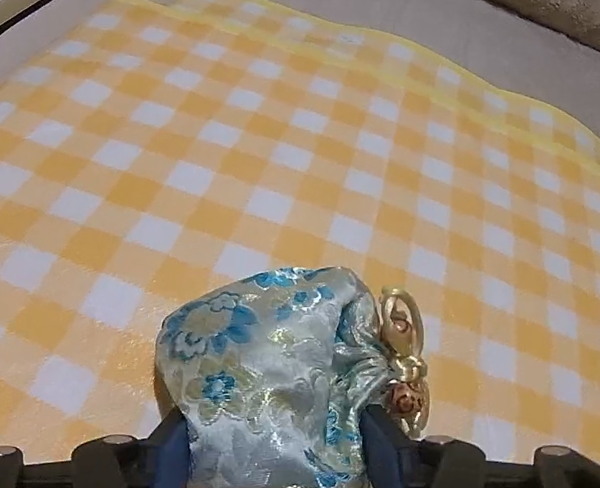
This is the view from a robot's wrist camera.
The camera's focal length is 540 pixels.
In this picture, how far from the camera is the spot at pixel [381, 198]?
Roughly 27.1 centimeters.
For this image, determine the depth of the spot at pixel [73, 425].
Roughly 15.3 centimeters.
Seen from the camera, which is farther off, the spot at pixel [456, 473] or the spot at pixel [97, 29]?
The spot at pixel [97, 29].
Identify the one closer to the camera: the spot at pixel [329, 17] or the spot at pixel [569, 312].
The spot at pixel [569, 312].
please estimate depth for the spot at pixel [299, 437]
Roughly 13.0 centimeters.
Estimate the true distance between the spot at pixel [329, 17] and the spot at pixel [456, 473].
Roughly 39.8 centimeters.
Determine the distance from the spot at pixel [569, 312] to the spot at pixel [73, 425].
Roughly 23.7 centimeters.
